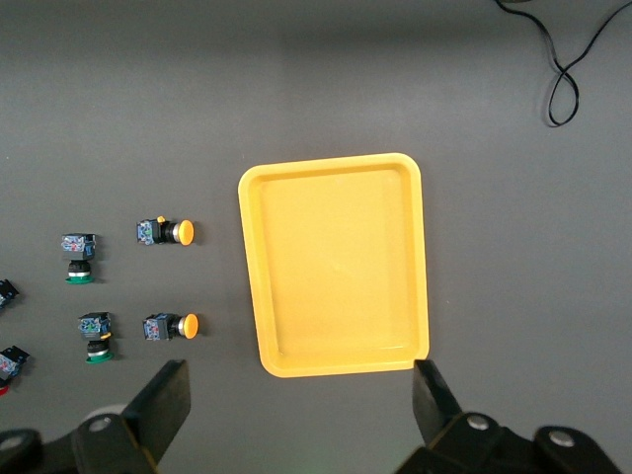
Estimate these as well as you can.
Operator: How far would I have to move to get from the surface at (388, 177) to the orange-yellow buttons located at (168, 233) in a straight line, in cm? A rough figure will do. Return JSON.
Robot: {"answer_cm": 34}
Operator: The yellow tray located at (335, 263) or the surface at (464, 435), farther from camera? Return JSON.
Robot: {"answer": "yellow tray located at (335, 263)"}
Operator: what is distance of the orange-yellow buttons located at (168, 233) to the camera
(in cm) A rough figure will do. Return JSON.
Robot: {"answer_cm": 58}
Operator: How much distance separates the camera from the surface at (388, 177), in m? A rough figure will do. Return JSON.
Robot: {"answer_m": 0.58}
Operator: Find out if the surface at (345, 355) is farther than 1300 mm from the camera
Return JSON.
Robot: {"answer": false}
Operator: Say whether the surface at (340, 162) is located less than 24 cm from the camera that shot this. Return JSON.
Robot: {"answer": false}
